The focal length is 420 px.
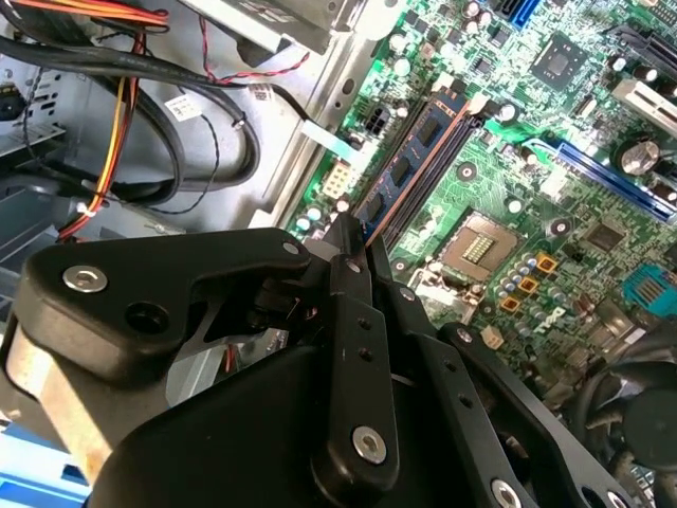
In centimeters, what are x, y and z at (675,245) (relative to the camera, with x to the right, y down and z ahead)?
(22.3, -0.5, 27.3)

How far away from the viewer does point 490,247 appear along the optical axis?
275 millimetres

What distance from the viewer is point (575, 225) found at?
10.57 inches

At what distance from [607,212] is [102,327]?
11.48 inches

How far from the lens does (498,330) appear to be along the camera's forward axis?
1.018ft

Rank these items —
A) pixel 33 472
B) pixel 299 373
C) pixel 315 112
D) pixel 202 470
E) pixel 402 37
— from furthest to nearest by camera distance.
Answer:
pixel 315 112 > pixel 402 37 > pixel 33 472 > pixel 299 373 > pixel 202 470

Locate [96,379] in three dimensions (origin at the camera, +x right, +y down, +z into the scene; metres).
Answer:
(-0.037, 0.019, 0.064)

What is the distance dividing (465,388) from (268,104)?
0.701ft

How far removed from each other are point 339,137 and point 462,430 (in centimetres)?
20.0

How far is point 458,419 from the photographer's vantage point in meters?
0.074

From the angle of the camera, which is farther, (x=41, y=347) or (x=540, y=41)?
(x=540, y=41)

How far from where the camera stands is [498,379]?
0.338ft

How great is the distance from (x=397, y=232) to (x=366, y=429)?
209 millimetres

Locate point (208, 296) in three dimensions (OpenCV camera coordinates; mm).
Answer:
(-28, 9, 91)

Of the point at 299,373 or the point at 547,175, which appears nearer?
the point at 299,373

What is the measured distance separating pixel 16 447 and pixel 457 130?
243mm

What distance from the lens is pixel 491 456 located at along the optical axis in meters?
0.070

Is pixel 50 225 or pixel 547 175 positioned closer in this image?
pixel 50 225

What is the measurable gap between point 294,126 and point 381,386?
8.33 inches

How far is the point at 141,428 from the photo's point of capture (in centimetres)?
5.6

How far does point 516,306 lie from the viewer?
29.1 centimetres

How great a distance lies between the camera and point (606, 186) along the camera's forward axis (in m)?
0.255

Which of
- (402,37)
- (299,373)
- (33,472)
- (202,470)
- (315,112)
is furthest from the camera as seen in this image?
(315,112)
